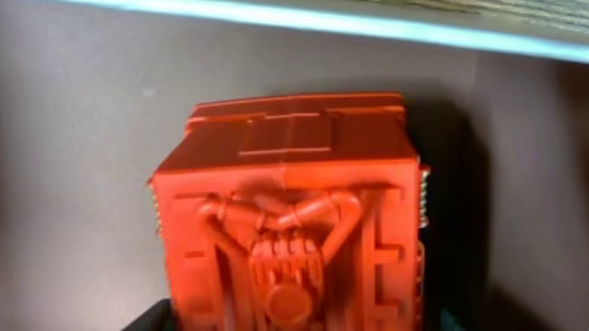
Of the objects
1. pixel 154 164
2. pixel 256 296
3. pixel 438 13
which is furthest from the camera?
pixel 154 164

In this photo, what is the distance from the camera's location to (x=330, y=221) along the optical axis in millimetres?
80

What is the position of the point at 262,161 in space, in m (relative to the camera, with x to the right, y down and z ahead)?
(-0.005, -0.001, 0.083)

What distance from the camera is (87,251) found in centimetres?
16.4

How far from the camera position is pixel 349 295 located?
0.084m

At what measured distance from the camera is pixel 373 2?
0.426ft

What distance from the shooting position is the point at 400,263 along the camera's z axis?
0.083 metres

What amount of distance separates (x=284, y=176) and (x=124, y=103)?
0.268 feet

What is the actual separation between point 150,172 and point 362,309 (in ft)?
0.299

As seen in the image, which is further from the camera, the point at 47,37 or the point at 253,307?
the point at 47,37

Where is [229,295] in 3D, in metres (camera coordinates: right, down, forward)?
(-0.011, 0.023, 0.085)

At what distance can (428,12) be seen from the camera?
128 millimetres

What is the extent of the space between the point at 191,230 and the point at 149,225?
0.080m

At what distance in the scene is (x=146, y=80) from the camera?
5.55 inches

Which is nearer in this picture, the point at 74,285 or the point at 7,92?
the point at 7,92

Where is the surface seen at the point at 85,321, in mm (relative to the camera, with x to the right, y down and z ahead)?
(-75, 56, 174)

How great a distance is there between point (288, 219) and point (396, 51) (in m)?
0.073

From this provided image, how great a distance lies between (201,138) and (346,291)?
0.042 metres

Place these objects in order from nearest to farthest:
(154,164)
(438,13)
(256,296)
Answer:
1. (256,296)
2. (438,13)
3. (154,164)

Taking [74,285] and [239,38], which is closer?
[239,38]

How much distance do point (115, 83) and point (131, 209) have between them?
41 millimetres

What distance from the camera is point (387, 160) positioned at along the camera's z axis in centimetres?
8.0

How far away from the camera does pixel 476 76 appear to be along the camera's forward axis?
0.427ft
